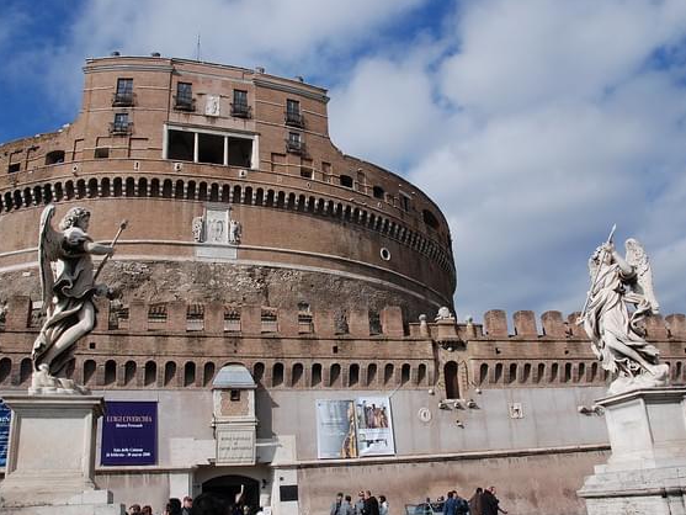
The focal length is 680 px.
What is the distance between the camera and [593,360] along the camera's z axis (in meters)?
24.7

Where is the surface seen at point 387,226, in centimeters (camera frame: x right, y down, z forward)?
(213, -151, 3265)

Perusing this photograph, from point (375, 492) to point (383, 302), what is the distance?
38.2 ft

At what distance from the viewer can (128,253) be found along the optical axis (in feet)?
88.7

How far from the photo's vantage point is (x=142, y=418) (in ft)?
63.8

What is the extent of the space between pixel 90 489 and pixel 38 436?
76 cm

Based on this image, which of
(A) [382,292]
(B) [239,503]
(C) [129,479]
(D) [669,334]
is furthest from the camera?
(A) [382,292]

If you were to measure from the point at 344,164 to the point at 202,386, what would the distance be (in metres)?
15.2

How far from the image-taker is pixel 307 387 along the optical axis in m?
21.3

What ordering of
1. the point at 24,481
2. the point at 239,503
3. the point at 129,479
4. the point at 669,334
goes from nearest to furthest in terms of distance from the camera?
the point at 24,481
the point at 239,503
the point at 129,479
the point at 669,334

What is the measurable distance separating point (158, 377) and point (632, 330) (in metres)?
14.9

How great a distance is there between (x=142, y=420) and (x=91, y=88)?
1677 cm

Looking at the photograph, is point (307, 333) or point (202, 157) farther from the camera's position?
point (202, 157)

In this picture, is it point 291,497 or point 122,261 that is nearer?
point 291,497

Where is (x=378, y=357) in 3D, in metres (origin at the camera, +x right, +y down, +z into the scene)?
(1.16, 3.28, 22.10)

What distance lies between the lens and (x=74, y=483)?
20.2ft

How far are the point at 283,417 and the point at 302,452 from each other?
1.20m

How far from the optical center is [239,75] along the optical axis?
3138 cm

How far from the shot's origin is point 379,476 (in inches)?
819

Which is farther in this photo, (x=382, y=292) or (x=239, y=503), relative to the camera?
(x=382, y=292)

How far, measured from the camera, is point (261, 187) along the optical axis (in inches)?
1142

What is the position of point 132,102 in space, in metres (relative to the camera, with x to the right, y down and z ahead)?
(-9.17, -6.73, 29.29)

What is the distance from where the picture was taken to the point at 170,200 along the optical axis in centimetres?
2805
